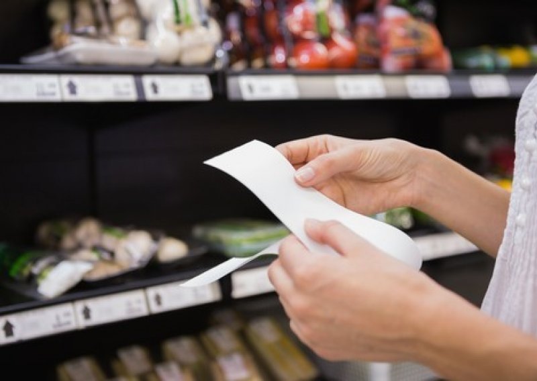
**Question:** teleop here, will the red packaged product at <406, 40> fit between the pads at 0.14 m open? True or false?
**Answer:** True.

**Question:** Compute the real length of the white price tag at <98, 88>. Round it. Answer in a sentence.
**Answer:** End to end, the white price tag at <98, 88> spans about 0.1 m.

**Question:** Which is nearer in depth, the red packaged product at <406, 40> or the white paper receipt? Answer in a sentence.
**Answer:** From the camera's viewpoint, the closer of the red packaged product at <406, 40> and the white paper receipt is the white paper receipt.

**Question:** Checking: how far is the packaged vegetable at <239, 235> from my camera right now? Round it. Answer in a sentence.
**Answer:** The camera is separated from the packaged vegetable at <239, 235> by 1.5 m.

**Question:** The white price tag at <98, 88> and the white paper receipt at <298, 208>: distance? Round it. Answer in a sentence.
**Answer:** The white price tag at <98, 88> and the white paper receipt at <298, 208> sit about 0.4 m from each other.

